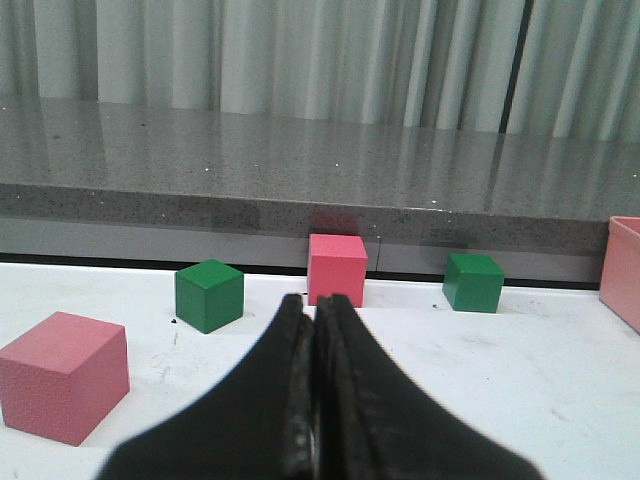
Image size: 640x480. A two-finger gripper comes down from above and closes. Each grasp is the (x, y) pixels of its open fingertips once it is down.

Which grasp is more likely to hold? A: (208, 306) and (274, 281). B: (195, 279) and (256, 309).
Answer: B

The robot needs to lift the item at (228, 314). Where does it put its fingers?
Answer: [[177, 318], [251, 291]]

